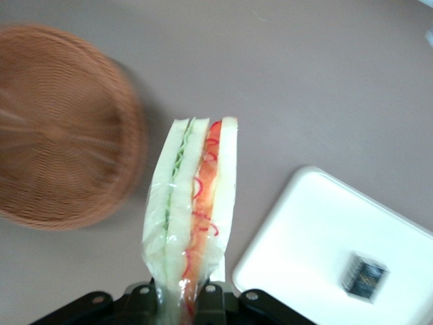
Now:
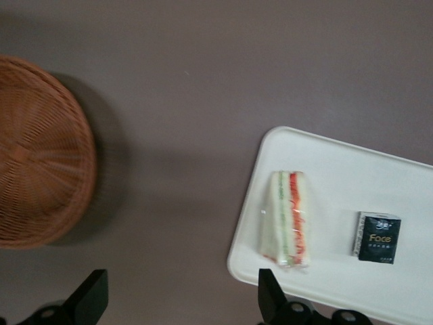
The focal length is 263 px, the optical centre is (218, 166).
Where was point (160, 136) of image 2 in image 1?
hidden
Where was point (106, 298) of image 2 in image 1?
on the gripper
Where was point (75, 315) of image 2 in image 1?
on the gripper
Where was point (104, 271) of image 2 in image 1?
on the gripper
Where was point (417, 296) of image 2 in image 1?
out of view
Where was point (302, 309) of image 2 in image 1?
on the gripper
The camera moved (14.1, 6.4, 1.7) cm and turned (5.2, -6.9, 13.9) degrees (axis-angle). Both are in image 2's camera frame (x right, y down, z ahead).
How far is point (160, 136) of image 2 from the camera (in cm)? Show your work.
In image 1: hidden, so can't triangulate
Depth by eye: about 43.0 cm
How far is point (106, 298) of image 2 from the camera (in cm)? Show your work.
In image 1: it moves with the camera, so can't triangulate
Depth by eye: about 14.3 cm
